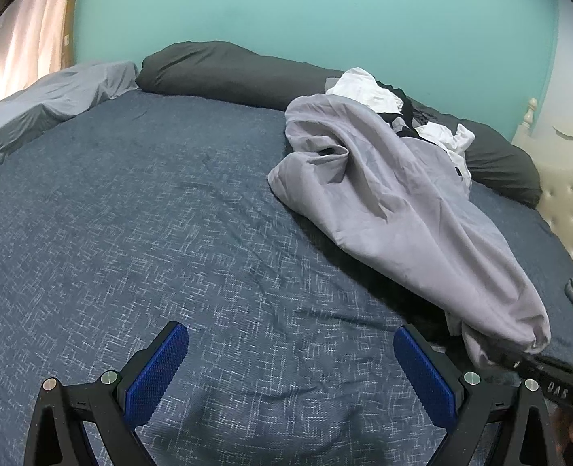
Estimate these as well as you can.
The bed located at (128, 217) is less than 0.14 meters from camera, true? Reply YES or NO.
NO
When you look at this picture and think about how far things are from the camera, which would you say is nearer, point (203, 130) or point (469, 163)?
Point (203, 130)
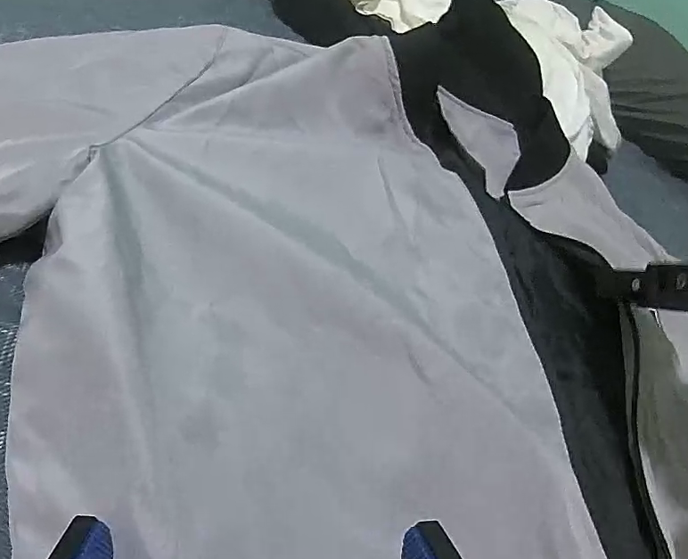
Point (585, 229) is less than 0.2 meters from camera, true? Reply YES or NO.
NO
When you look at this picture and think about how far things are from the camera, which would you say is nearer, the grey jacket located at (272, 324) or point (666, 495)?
The grey jacket located at (272, 324)
